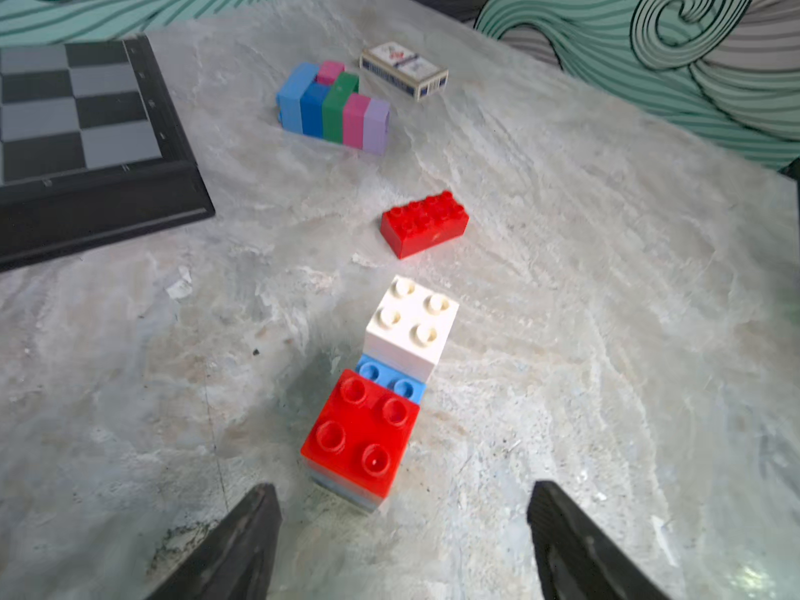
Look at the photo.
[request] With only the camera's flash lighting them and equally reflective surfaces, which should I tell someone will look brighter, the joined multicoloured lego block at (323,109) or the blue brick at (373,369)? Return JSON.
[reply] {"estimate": "the blue brick"}
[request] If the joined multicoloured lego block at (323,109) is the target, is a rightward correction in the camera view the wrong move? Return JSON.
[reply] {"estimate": "yes"}
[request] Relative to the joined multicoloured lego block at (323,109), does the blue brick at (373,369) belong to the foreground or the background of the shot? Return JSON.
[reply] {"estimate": "the foreground"}
